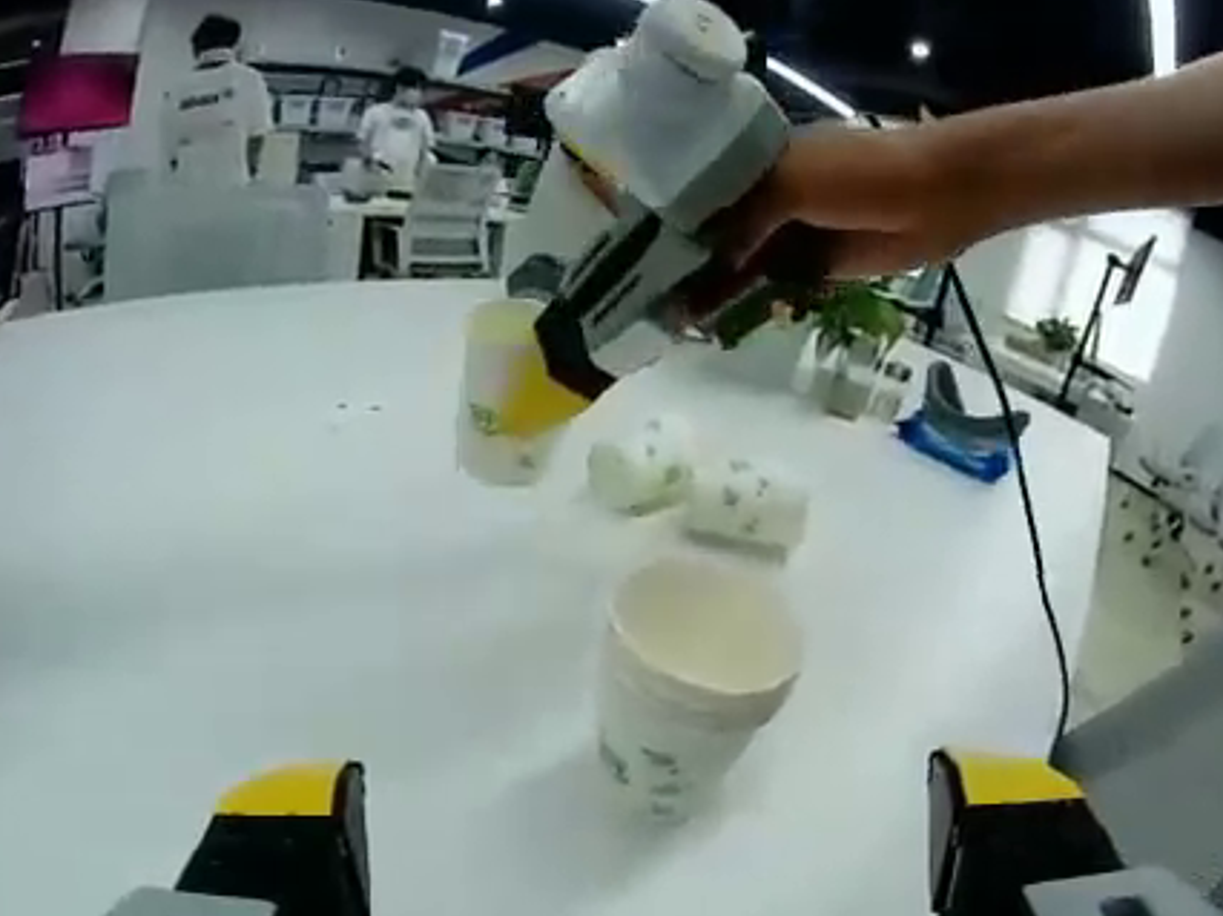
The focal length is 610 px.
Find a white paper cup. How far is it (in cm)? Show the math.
Pixel: (701, 647)
Opposite edges: (602, 674), (783, 706)
Apparent size = √((783 - 602)² + (706 - 674)²) = 184 px
Actual size ≈ 6.3 cm
Depth = focal length × actual size / apparent size = 610 × 6.3 / 184 = 20.9 cm
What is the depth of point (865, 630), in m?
0.399
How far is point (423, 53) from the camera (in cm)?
409.9
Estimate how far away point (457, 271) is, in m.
2.901
